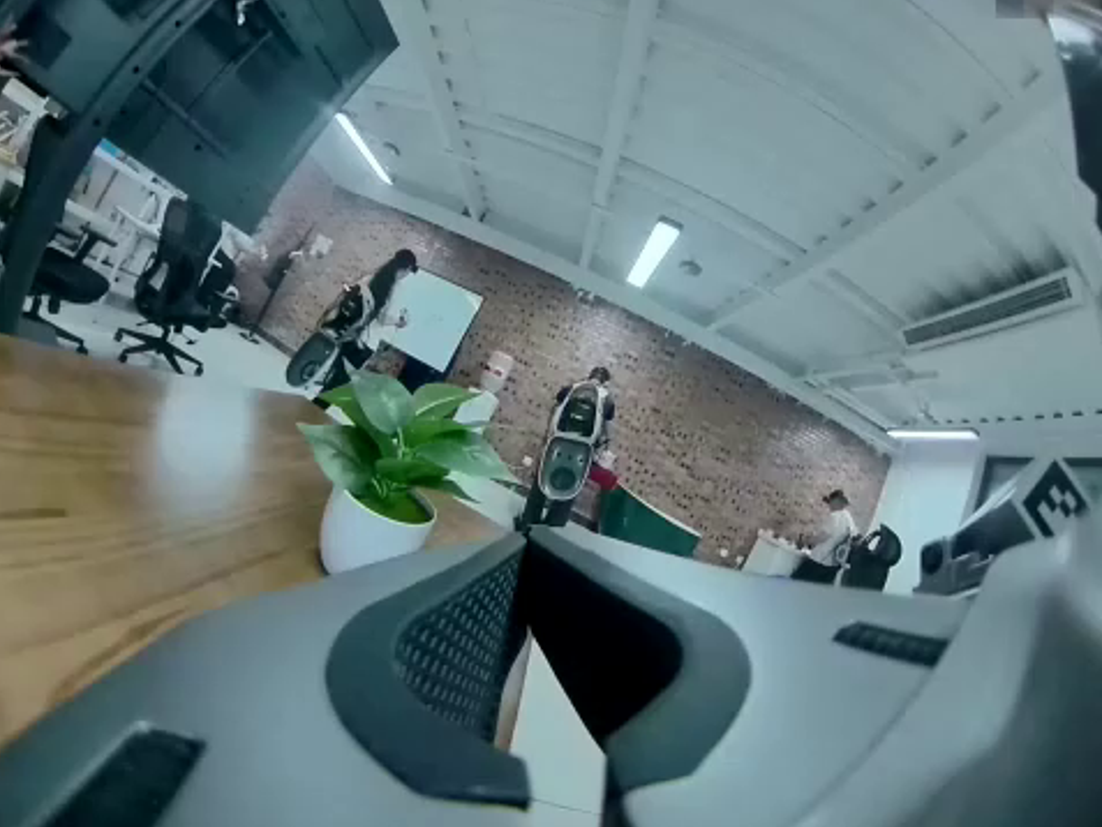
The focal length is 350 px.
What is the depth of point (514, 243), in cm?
414.9
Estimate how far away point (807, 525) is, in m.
3.608
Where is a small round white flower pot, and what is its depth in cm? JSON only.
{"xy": [361, 537], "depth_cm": 26.0}
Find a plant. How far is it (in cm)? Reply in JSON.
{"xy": [403, 444], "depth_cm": 28.4}
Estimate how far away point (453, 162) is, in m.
3.220
